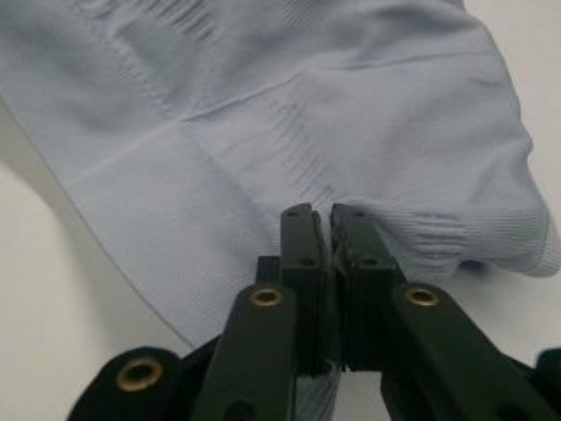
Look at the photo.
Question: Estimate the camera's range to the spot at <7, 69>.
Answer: Depth: 19 centimeters.

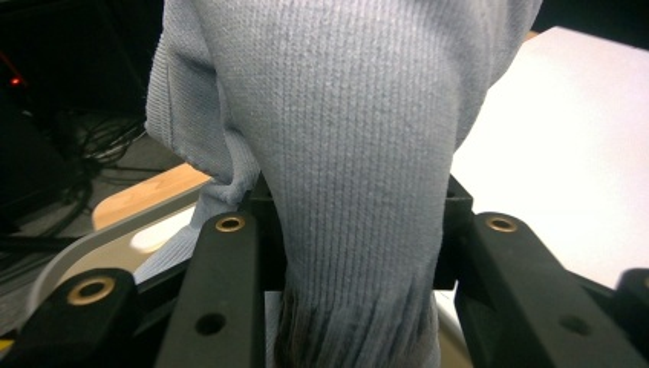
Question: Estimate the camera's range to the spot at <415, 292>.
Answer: Depth: 7 centimeters.

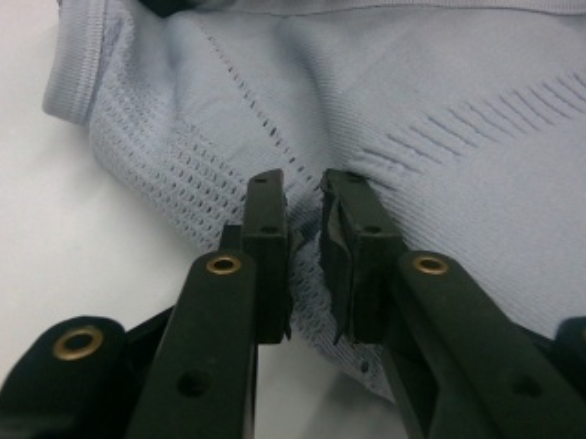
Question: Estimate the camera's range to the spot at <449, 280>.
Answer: Depth: 7 centimeters.

